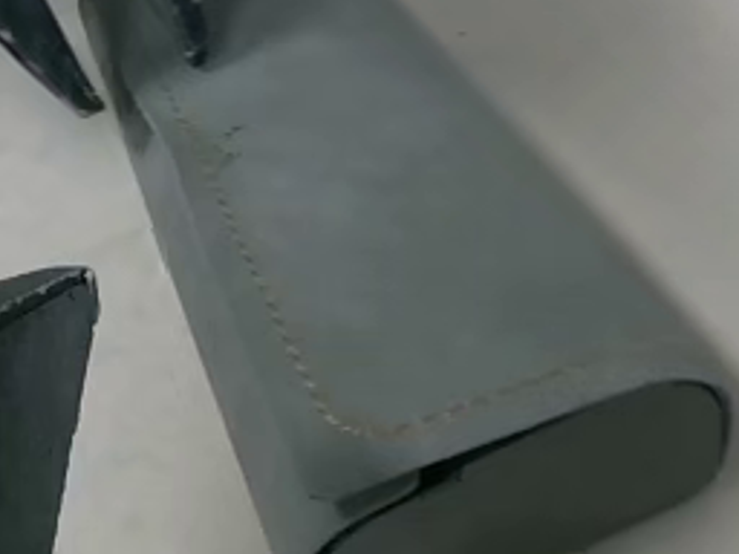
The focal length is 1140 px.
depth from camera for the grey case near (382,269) Approximately 0.143 m.
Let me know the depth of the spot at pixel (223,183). Approximately 0.158 m.
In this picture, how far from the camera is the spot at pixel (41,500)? Approximately 0.094 m.
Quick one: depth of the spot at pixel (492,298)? Approximately 0.138 m.
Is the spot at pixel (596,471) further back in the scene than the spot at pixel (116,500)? No.
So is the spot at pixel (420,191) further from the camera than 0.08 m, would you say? Yes.
